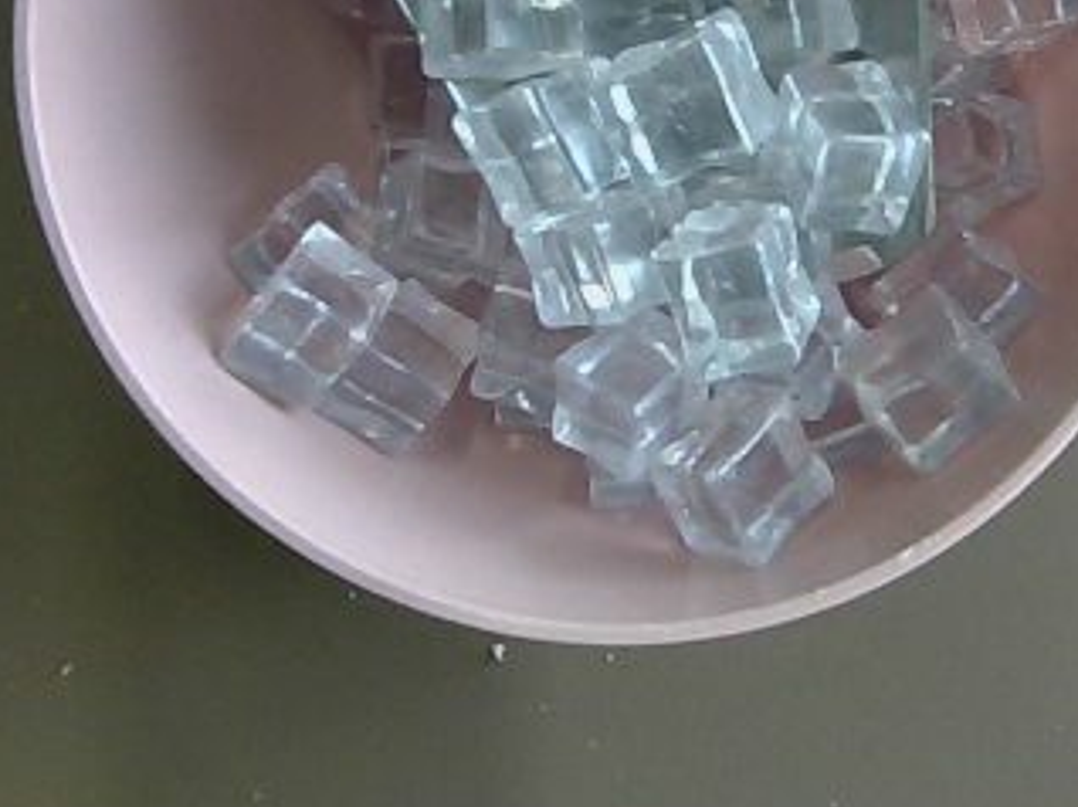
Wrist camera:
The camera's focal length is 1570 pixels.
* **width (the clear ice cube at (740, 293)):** 24mm.
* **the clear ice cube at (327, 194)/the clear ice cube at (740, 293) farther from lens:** The clear ice cube at (327, 194).
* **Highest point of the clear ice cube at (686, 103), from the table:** 98mm.
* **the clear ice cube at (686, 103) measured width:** 25mm.
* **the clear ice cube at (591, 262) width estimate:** 25mm.
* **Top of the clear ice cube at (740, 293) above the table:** 97mm.
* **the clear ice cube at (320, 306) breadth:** 20mm.
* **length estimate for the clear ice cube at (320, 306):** 32mm.
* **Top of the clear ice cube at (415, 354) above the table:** 70mm.
